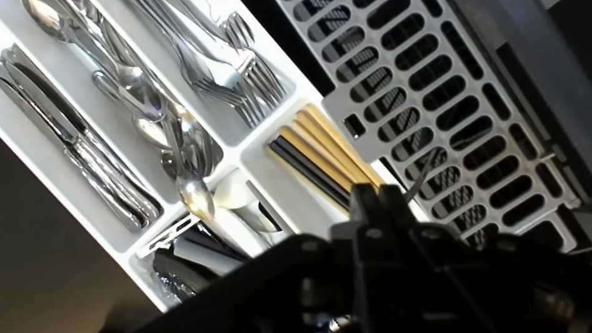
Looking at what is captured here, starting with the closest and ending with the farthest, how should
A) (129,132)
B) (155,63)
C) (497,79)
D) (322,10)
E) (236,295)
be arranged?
(236,295), (497,79), (322,10), (155,63), (129,132)

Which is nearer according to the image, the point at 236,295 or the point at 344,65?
the point at 236,295

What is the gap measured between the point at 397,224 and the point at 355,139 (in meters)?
0.108

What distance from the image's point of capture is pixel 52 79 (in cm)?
44.1

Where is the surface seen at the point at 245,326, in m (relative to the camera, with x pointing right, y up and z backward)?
(-0.011, -0.034, -0.096)

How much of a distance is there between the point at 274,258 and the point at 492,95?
16.8cm

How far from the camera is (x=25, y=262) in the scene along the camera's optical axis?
59.2 centimetres

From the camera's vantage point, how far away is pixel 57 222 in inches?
21.77

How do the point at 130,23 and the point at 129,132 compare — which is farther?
the point at 129,132

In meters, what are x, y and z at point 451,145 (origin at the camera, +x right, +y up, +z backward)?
(0.082, 0.011, -0.242)

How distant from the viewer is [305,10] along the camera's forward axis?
25.0 centimetres

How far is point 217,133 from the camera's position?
0.407 metres

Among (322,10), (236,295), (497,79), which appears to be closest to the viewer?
(236,295)

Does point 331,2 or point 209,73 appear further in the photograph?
point 209,73

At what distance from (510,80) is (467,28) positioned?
0.108 ft

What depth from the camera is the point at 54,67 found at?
0.448m

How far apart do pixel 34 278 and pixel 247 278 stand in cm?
60.1

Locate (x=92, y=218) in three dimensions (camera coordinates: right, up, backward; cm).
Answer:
(-21.5, -5.6, -48.5)

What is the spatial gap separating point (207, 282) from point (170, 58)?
223 millimetres

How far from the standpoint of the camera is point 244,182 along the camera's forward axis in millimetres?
444

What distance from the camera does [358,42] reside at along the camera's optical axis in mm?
250

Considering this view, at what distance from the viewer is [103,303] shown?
1.878 feet

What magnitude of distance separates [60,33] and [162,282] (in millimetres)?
274
